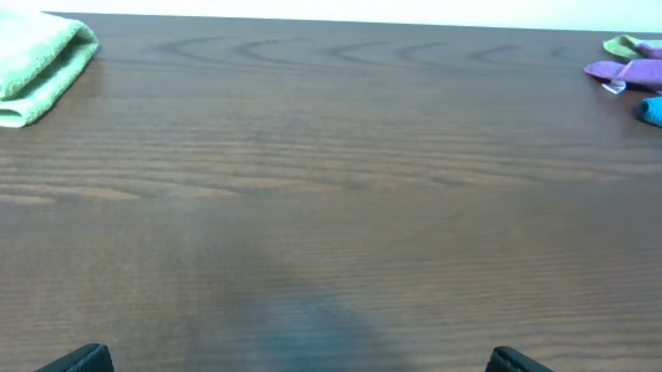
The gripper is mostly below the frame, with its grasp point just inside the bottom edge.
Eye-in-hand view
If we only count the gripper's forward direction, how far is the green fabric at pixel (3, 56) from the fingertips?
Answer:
Approx. 30.4 cm
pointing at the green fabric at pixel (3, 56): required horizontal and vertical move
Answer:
Left: 25.5 cm, up: 5.1 cm
